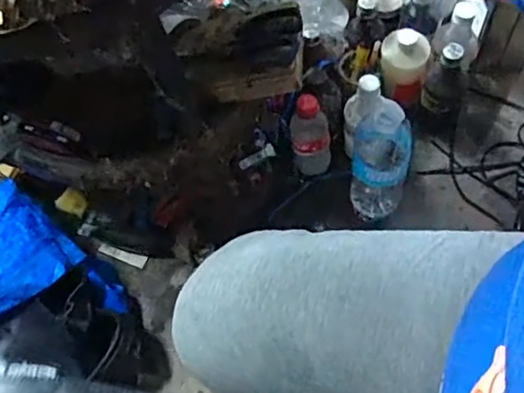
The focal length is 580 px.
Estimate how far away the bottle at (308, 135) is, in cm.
84.8
